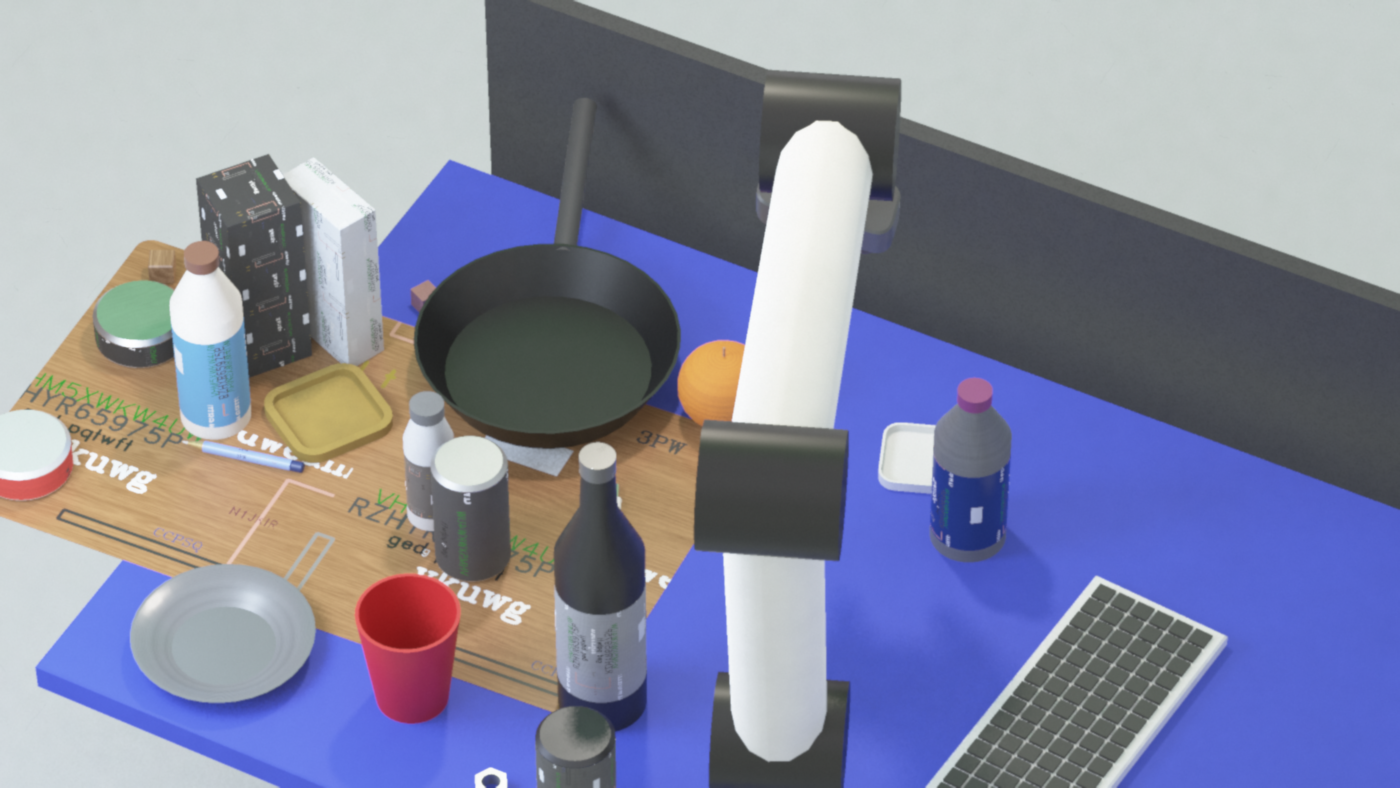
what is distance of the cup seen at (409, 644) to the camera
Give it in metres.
The camera is separated from the cup seen at (409, 644) by 4.61 metres.

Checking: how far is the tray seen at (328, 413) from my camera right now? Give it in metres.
The tray seen at (328, 413) lies at roughly 4.84 metres from the camera.

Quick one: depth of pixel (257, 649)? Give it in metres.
In camera coordinates, pixel (257, 649) has a depth of 4.64 metres.

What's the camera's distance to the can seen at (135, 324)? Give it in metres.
Seen from the camera, the can seen at (135, 324) lies at a depth of 4.87 metres.

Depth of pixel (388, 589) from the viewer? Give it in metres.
Looking through the camera, pixel (388, 589) is about 4.56 metres away.

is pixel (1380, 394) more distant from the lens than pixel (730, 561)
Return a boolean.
true

